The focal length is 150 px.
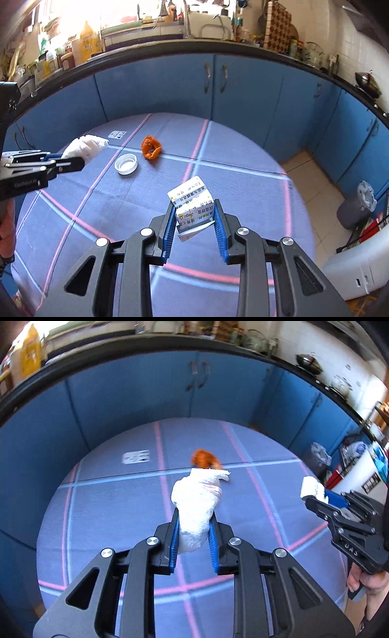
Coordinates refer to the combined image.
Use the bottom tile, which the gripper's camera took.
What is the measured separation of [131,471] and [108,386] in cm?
19.8

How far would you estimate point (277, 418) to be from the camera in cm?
120.4

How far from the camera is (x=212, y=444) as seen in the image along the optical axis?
0.28 m

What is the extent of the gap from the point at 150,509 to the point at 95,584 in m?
0.15

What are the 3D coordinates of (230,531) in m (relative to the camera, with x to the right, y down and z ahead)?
(0.024, 0.034, 0.090)

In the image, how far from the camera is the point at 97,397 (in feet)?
0.75

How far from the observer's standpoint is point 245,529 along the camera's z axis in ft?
0.63

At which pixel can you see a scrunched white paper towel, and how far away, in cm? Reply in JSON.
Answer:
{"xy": [198, 502], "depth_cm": 10.4}

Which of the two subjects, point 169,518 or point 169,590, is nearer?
point 169,590

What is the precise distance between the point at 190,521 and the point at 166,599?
115 mm

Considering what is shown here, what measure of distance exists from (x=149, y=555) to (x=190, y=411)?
54.0 cm

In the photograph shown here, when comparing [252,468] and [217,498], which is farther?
[252,468]

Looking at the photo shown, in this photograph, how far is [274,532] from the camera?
192 mm

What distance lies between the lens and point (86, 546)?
0.14 m

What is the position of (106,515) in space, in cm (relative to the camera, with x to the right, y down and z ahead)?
(-11.8, 5.1, 17.4)

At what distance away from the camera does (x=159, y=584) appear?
0.14 meters

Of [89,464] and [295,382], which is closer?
[89,464]

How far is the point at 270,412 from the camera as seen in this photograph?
1.22m
